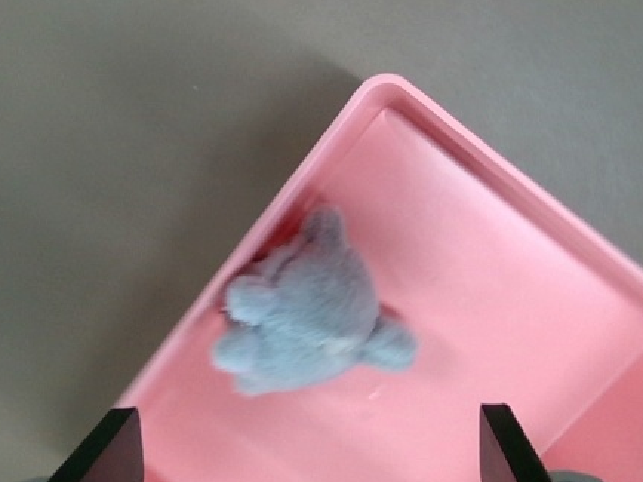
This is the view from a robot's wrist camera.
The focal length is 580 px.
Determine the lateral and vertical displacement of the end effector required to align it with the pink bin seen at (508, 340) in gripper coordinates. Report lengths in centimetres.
right by 11.2 centimetres and down by 4.5 centimetres

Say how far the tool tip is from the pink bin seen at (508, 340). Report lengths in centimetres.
~22.3 centimetres

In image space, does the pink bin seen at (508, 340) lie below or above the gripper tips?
above

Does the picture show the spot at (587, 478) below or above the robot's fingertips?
below

